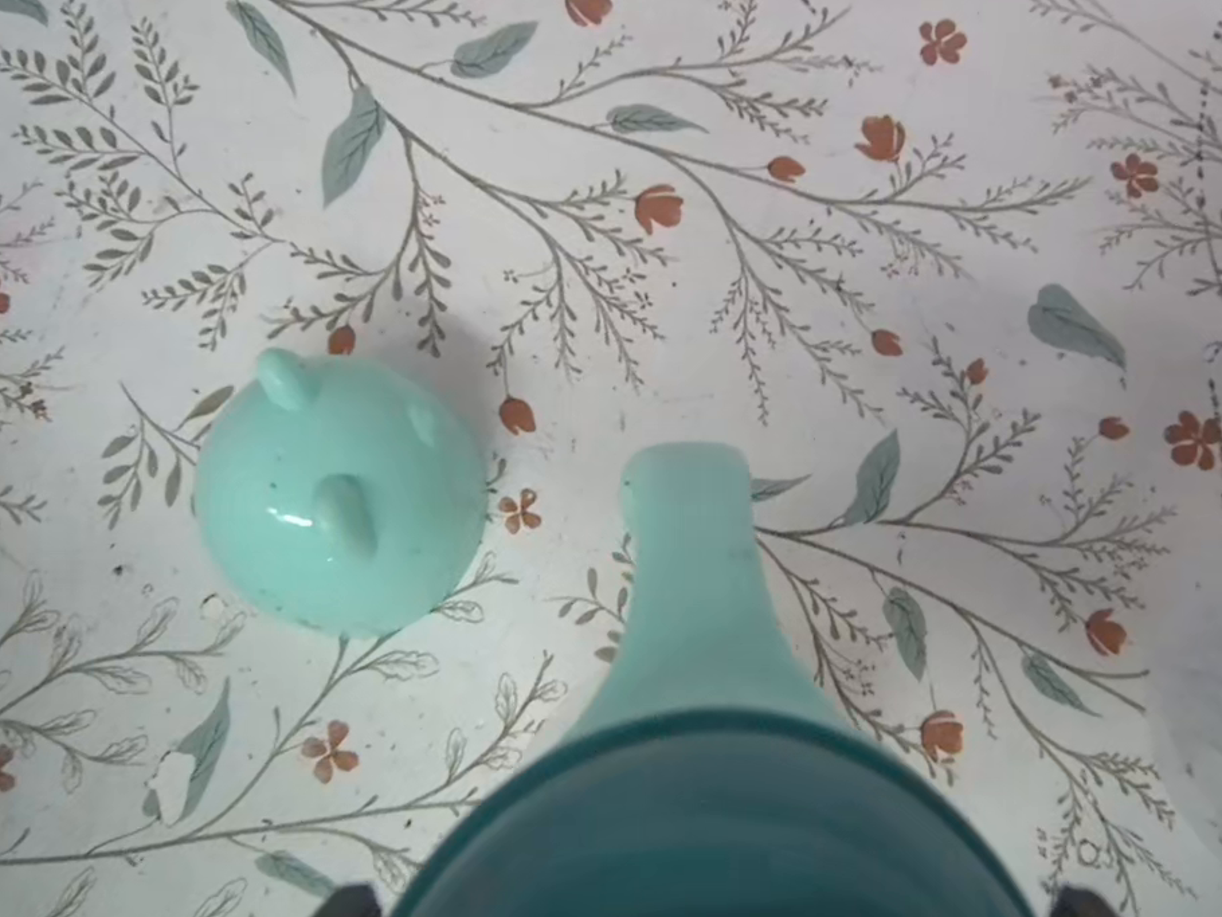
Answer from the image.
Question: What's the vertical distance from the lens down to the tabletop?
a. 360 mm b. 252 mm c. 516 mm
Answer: b

